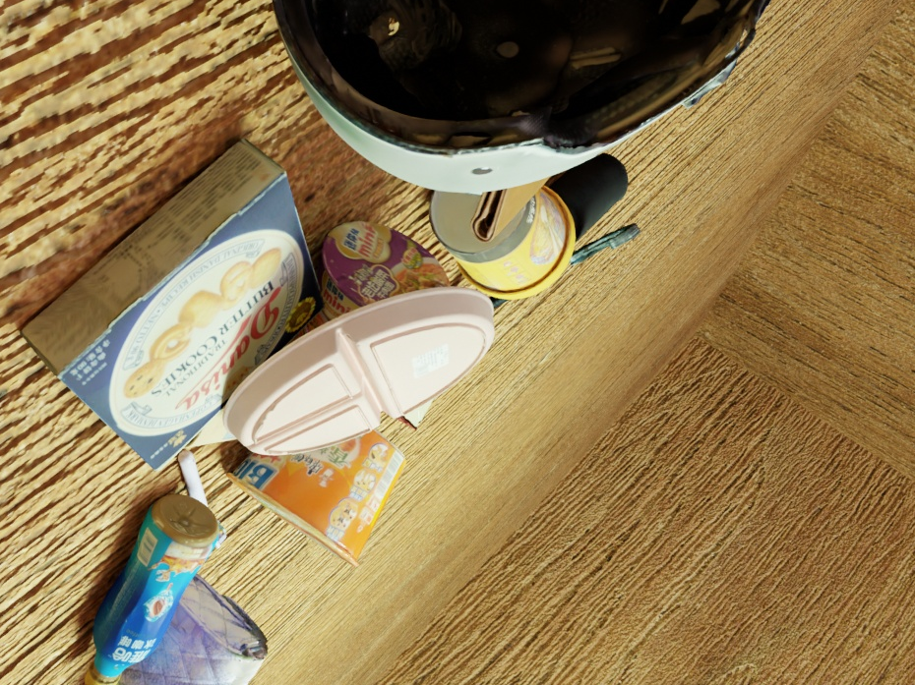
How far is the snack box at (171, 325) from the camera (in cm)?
60.5
